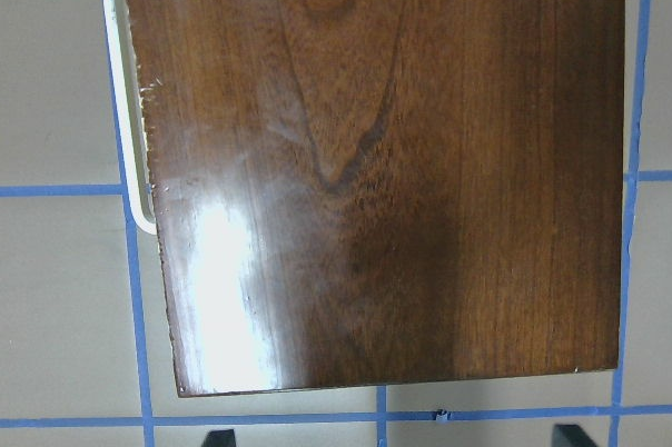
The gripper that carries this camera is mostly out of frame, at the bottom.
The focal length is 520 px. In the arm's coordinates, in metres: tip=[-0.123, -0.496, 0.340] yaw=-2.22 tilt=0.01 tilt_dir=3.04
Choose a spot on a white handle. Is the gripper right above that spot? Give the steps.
White handle: at (122, 95)
Going straight down, the gripper lands at: (372, 324)
Error right in the image ≈ -0.162 m
Error up in the image ≈ 0.143 m
Image right, in the arm's axes = (cos(yaw), sin(yaw)) = (cos(-2.22), sin(-2.22)) = (-0.605, -0.797)
Image up, in the arm's axes = (-sin(yaw), cos(yaw)) = (0.797, -0.605)
Move = error right · image right + error up · image up = -0.162 · (-0.605, -0.797) + 0.143 · (0.797, -0.605) = (0.212, 0.043) m
Goal = tip + move = (-0.123, -0.496) + (0.212, 0.043) = (0.089, -0.453) m
Length of the move = √(0.212² + 0.043²) = 0.216 m
Lined up (within 0.02 m)? 0.216 ≥ 0.02, so no
